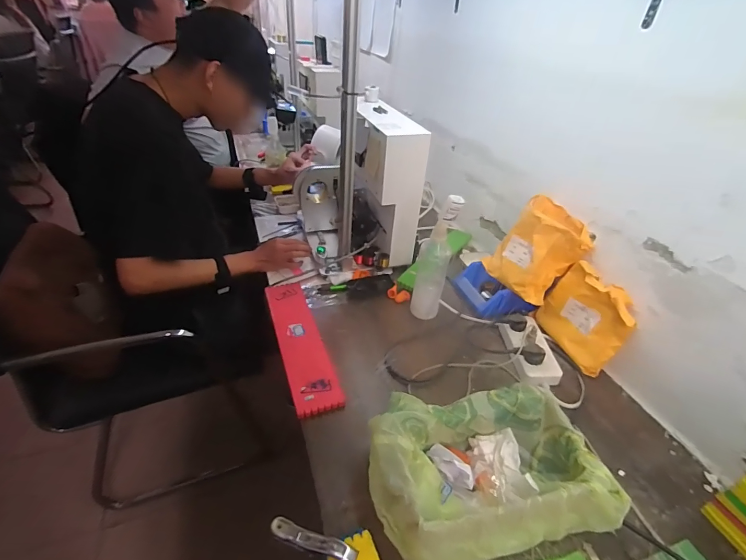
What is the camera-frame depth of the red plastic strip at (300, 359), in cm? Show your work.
Edges: (281, 285), (321, 413)
True size across the line of sight ≈ 26.8 cm
Apparent size = √((321 − 281)² + (413 − 285)²) = 134 px
Focal length ≈ 370 px
Distance = focal length × true size / apparent size = 370 × 26.8 / 134 = 74.0 cm
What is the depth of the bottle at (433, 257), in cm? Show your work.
Edges: (449, 195), (419, 319)
True size across the line of sight ≈ 25.8 cm
Apparent size = √((449 − 419)² + (319 − 195)²) = 128 px
Distance = focal length × true size / apparent size = 370 × 25.8 / 128 = 74.6 cm
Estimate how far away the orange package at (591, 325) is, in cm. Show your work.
Edges: (546, 291), (614, 356)
True size across the line of sight ≈ 18.3 cm
Apparent size = √((614 − 546)² + (356 − 291)²) = 94 px
Distance = focal length × true size / apparent size = 370 × 18.3 / 94 = 72.0 cm
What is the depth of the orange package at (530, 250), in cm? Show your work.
Edges: (570, 214), (510, 289)
True size across the line of sight ≈ 20.4 cm
Apparent size = √((570 − 510)² + (289 − 214)²) = 96 px
Distance = focal length × true size / apparent size = 370 × 20.4 / 96 = 78.6 cm
